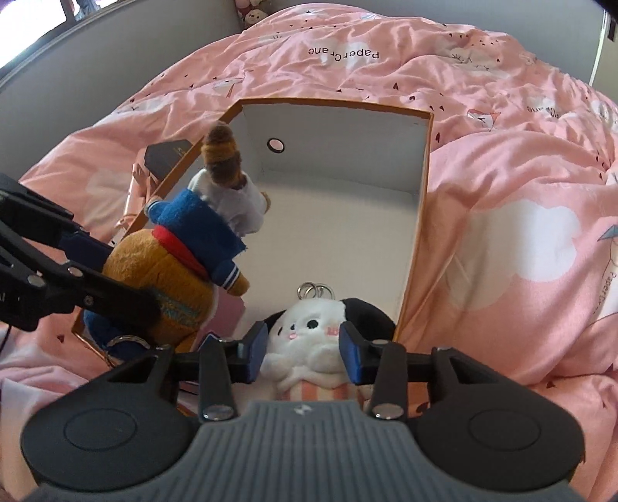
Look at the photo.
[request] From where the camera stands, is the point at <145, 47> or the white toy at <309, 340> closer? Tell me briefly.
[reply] Looks like the white toy at <309, 340>.
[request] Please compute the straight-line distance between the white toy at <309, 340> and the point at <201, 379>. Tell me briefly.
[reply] ~12.3 centimetres
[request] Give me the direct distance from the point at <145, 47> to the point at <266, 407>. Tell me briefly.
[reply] Around 194.7 centimetres.
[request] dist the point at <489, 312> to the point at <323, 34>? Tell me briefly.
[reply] Around 72.1 centimetres.
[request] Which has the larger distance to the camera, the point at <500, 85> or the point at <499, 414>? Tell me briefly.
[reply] The point at <500, 85>, I'd say.
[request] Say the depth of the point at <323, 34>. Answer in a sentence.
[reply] The camera is 56.4 centimetres from the point at <323, 34>.
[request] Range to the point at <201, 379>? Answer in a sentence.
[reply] I'd say 7.1 centimetres.
